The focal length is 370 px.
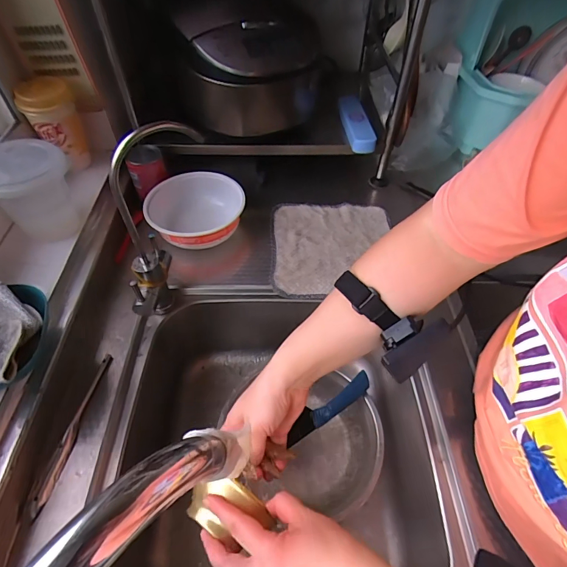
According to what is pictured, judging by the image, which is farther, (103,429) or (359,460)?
(359,460)

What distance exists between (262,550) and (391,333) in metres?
0.216

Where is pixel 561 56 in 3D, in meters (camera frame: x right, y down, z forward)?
(0.705, -0.575, 0.929)

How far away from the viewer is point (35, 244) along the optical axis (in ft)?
1.849

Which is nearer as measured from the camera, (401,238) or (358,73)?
(401,238)

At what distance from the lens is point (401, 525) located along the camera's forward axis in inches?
21.94

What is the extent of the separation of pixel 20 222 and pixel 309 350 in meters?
0.477

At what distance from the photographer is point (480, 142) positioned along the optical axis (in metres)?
0.881

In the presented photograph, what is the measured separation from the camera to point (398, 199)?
2.673 feet

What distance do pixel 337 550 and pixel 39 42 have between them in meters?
0.777

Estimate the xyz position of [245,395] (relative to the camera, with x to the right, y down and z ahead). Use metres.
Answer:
(-0.040, 0.119, 0.390)

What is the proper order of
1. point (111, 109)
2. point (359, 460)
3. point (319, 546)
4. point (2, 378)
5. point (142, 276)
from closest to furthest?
point (319, 546)
point (2, 378)
point (142, 276)
point (359, 460)
point (111, 109)

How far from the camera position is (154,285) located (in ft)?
1.751

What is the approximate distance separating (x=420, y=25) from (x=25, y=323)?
2.389 feet

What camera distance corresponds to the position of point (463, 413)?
1.650 feet

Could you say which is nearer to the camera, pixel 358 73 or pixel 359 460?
pixel 359 460

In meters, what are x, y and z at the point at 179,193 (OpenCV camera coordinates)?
(-0.199, -0.172, 0.703)

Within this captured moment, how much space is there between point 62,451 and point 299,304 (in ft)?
1.250

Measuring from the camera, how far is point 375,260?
14.03 inches

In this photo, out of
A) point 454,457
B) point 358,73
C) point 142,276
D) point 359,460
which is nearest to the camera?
point 454,457

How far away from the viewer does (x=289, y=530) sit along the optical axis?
0.321 metres

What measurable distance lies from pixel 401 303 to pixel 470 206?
10.8cm

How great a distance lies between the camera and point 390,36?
0.800m
